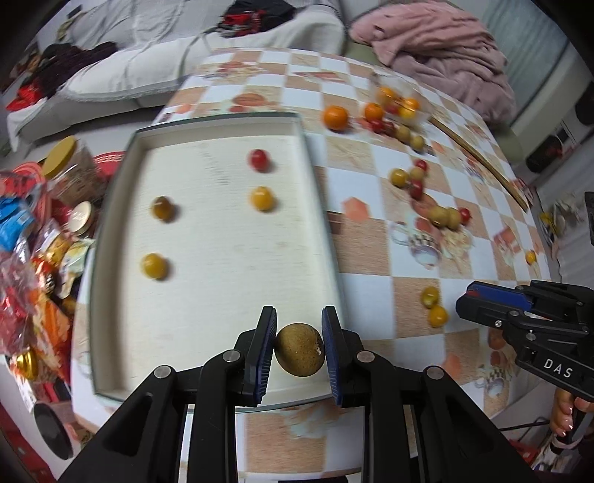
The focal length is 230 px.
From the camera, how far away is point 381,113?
0.944ft

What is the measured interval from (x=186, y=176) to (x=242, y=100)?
0.569 feet

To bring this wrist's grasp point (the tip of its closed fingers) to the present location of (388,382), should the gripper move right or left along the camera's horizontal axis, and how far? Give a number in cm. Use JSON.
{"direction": "right", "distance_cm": 2.9}

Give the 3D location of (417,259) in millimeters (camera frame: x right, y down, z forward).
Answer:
(130, 6, 228)

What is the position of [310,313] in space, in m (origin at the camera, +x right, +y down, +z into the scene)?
(0.010, 0.050, 0.189)

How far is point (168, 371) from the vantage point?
0.209 ft

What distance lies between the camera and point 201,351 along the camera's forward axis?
16.2 centimetres

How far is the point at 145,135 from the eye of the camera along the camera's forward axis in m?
0.212

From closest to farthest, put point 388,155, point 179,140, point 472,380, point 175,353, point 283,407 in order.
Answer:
1. point 283,407
2. point 175,353
3. point 472,380
4. point 179,140
5. point 388,155

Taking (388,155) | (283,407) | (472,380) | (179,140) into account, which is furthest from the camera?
(388,155)

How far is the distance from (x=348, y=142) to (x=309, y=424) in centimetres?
32.4

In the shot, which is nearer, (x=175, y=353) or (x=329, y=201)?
(x=175, y=353)

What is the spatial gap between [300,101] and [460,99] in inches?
25.80

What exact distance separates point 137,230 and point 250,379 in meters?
0.203

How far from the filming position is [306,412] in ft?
0.507

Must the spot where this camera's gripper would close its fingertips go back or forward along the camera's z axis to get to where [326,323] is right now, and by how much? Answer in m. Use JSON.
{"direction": "back", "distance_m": 0.030}

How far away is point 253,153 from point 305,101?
0.175 meters

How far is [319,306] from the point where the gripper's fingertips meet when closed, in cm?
6.5

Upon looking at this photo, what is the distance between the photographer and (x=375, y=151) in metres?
0.284

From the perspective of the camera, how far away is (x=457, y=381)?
0.178m

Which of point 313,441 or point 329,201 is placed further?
point 329,201

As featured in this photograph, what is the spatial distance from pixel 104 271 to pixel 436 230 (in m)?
0.364

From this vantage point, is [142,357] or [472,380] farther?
[472,380]

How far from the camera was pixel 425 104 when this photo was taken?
12.42 inches

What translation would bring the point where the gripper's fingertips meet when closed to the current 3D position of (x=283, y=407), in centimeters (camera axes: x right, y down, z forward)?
(-1.1, 7.2, 0.3)

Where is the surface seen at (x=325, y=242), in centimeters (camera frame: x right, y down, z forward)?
(2.1, -1.0, 18.7)

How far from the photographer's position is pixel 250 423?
0.473 ft
